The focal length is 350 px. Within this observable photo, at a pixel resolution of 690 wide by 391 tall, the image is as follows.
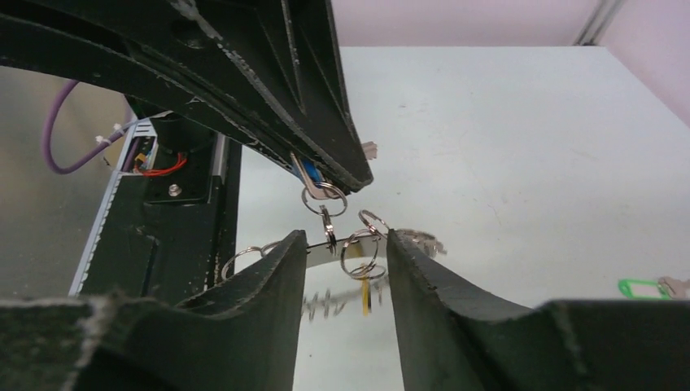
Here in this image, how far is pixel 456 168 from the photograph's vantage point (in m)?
0.471

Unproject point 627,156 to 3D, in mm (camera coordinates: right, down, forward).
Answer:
(411, -59, 508)

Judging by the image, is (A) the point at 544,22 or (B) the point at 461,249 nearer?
(B) the point at 461,249

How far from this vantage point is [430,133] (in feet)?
1.671

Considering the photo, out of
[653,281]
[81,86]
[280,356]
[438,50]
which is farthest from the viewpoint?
[438,50]

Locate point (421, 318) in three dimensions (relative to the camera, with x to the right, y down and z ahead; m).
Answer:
(0.017, 0.028, 0.081)

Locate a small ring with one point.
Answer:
[360, 254]

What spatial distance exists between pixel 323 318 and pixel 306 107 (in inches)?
10.29

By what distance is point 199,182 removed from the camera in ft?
1.366

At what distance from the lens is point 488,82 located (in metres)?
0.596

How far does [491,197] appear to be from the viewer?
0.444 meters

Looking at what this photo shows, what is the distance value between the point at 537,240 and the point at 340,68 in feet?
1.207

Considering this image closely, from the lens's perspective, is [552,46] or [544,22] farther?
[552,46]

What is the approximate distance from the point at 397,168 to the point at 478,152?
0.409ft

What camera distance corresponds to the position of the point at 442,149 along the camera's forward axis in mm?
491

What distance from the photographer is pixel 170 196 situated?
0.402 metres

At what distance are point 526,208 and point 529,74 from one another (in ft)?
1.027

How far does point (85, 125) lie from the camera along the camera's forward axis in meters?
0.473

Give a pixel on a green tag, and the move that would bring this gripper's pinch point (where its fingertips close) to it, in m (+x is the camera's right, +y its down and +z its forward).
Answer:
[643, 287], offset (0.325, 0.082, 0.231)
